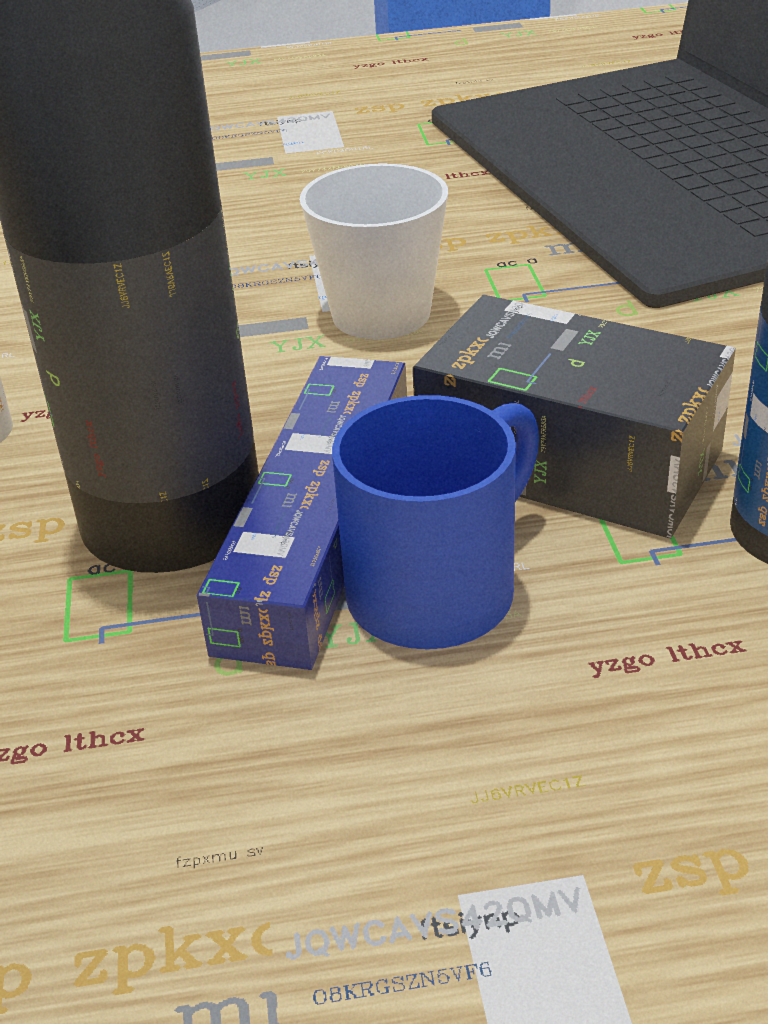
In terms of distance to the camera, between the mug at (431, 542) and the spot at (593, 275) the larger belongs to the spot at (593, 275).
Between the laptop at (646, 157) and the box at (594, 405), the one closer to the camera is the box.
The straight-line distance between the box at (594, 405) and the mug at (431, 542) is 11.5 centimeters.
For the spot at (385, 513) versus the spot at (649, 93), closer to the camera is the spot at (385, 513).
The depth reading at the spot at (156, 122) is 46.9 centimeters.
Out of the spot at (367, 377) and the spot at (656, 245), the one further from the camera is the spot at (656, 245).
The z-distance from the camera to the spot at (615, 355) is 59.9 centimeters.
